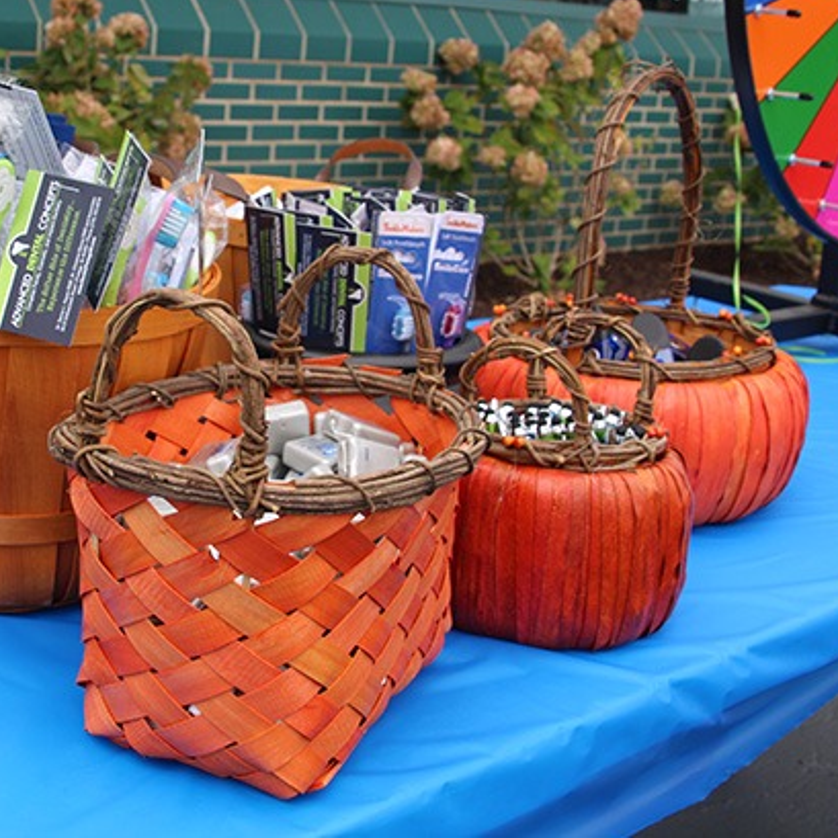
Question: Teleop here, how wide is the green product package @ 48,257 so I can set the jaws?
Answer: 50 mm

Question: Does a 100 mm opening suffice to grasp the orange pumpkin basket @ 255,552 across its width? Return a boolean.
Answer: false

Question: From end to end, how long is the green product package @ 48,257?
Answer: 93 mm

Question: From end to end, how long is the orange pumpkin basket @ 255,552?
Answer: 288 mm

